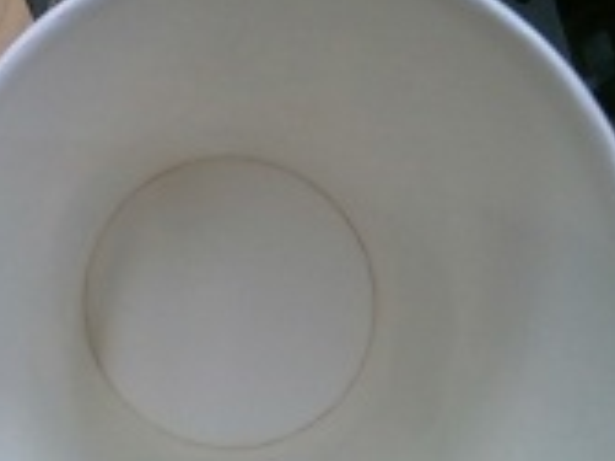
The spot at pixel (x=82, y=116) appears at a camera distance of 8.9 centimetres.
Looking through the camera, the spot at pixel (x=373, y=145) is about 10.4 centimetres away.
In this image, the depth of the spot at pixel (x=462, y=422) is roughly 10.0 centimetres.
The camera sees the spot at pixel (x=49, y=49) at a depth of 7.6 centimetres.
Measured in 3D, the distance from the spot at pixel (x=440, y=440) to the spot at pixel (x=49, y=49) is 6.4 centimetres.
